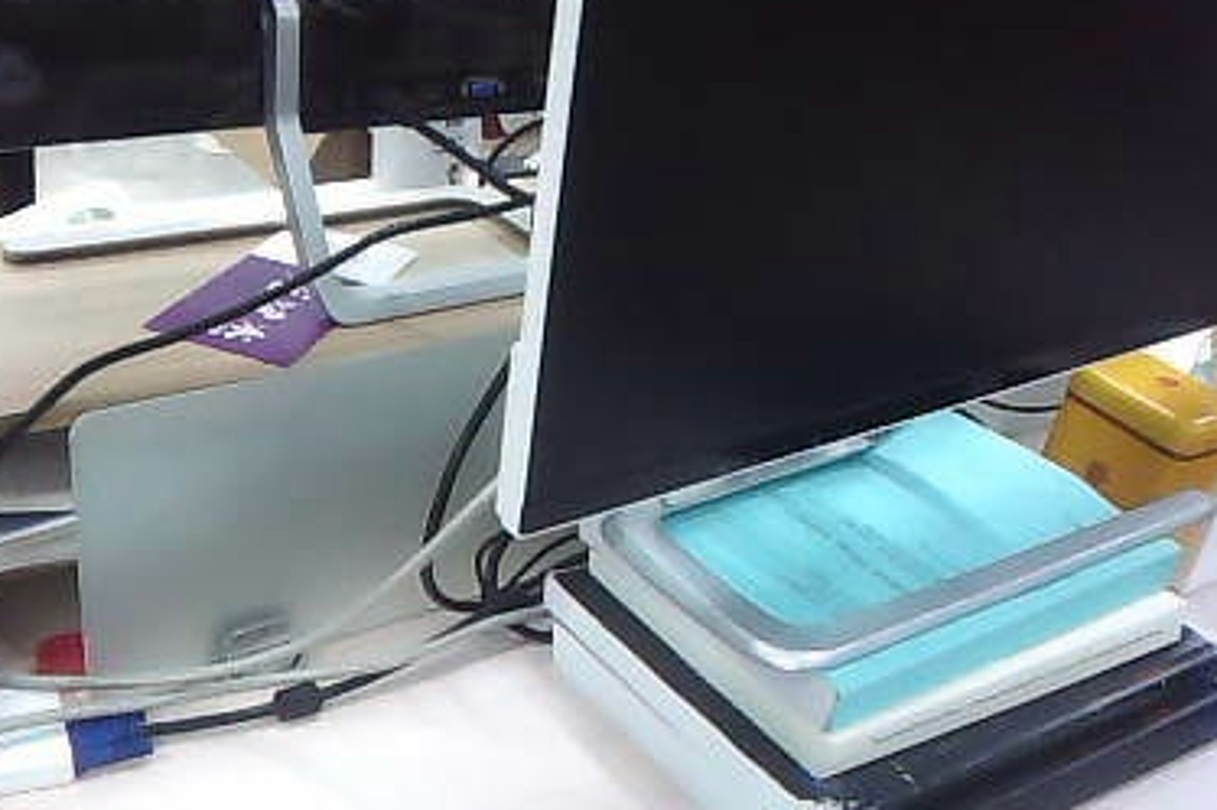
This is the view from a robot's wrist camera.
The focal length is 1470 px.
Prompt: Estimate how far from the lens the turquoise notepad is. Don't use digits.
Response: Seven hundred seventy-one millimetres.

